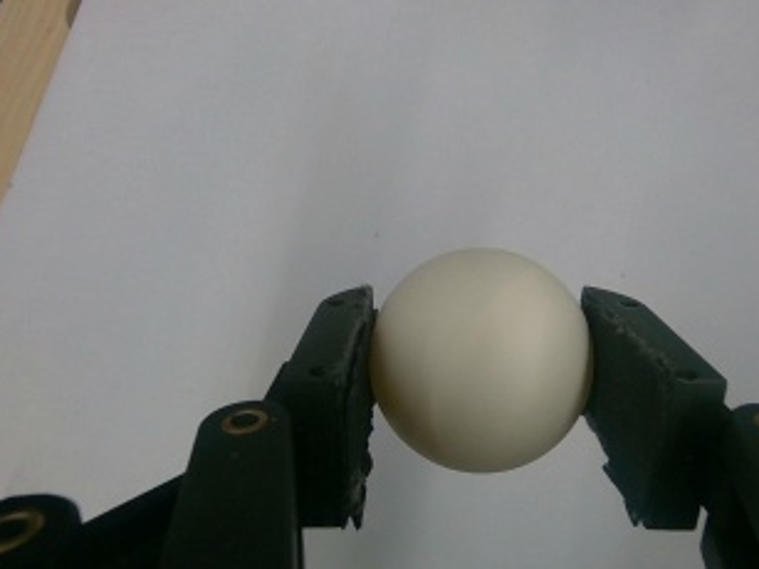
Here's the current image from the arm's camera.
Query: For a two-finger grasp, how wide is the white ball?
Result: 0.032 m.
Query: What's the camera depth reading for the white ball?
Result: 0.072 m.
